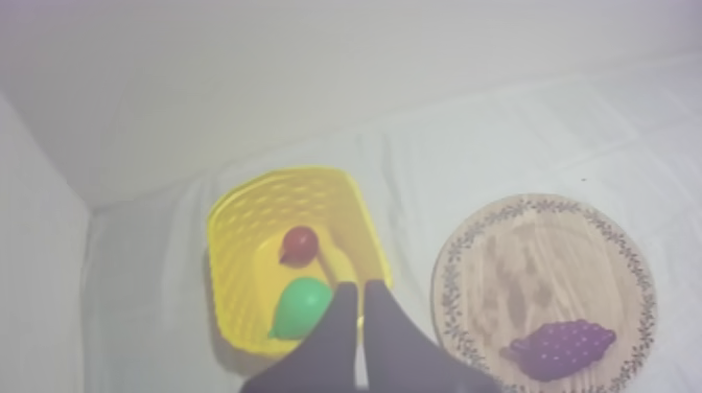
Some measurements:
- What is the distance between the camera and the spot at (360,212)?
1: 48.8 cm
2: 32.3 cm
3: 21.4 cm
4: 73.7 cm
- 1
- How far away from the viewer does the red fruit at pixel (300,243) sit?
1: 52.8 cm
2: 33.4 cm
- 1
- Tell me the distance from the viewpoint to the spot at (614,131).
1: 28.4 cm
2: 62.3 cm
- 2
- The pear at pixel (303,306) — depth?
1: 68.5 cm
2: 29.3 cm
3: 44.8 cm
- 3
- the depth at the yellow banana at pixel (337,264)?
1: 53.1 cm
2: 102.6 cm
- 1
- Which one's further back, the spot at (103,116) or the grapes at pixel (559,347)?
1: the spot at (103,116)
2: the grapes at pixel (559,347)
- 1
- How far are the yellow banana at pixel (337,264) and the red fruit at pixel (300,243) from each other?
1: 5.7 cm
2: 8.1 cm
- 1
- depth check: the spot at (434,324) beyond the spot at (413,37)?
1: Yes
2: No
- 2
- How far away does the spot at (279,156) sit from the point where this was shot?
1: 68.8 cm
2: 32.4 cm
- 1
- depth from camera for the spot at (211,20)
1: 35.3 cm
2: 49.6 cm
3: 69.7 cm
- 2
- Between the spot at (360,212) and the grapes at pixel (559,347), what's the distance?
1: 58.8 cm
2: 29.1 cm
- 2
